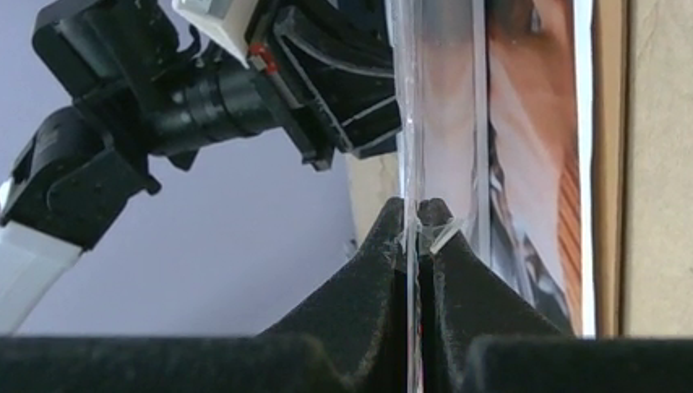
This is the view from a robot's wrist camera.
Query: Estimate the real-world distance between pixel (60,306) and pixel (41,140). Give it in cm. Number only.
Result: 50.5
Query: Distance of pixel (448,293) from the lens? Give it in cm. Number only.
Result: 9.2
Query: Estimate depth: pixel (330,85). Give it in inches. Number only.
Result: 16.4
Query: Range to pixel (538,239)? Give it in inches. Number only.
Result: 14.7
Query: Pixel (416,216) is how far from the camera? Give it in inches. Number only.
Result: 5.0
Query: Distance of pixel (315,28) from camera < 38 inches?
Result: yep
